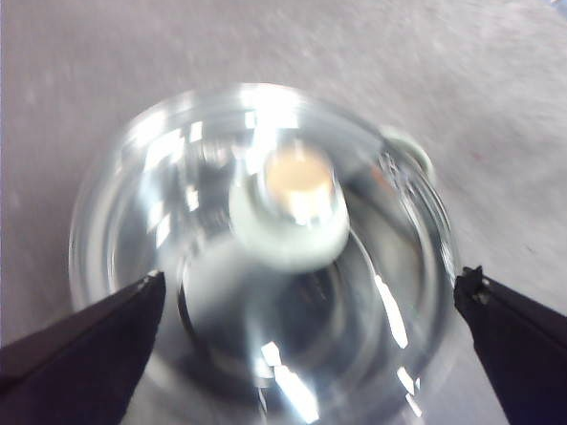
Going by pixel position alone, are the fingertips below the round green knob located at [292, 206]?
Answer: Yes.
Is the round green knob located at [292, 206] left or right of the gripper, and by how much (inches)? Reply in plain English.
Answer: Roughly 0.4 inches left for the round green knob located at [292, 206].
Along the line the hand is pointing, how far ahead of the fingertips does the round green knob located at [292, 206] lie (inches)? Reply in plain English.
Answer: 3.7 inches more.
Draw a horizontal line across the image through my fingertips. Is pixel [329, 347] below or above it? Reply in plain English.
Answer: Pixel [329, 347] appears below the fingertips in the image.
